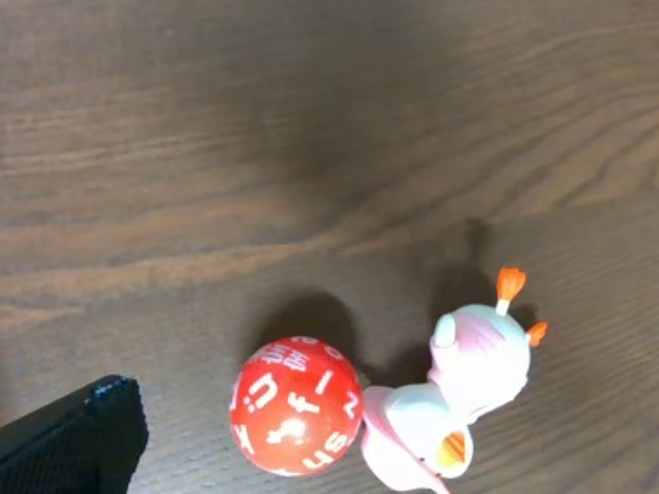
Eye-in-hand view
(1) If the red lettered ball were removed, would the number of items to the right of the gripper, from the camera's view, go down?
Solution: no
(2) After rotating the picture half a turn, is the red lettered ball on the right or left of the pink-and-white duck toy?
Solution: right
